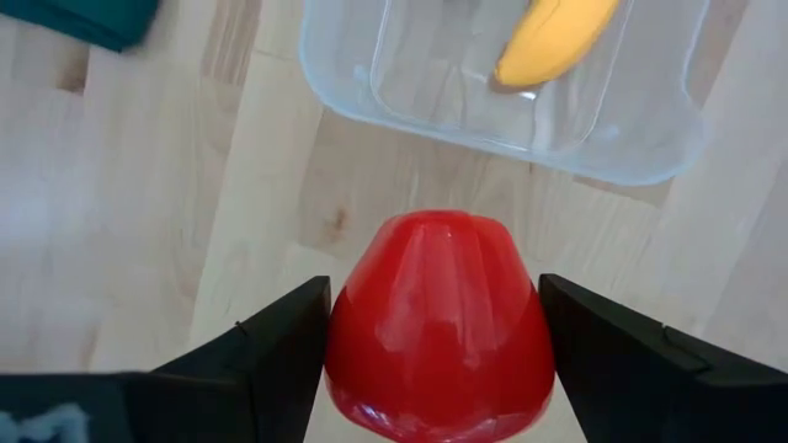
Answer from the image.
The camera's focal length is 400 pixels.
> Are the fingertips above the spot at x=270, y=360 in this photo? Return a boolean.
True
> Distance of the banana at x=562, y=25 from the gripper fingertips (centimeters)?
13.2
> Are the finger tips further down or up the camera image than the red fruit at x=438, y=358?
Up
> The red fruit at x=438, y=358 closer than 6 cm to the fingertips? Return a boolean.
True
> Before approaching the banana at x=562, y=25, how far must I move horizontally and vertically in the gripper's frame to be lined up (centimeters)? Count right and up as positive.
(5.9, 7.5)
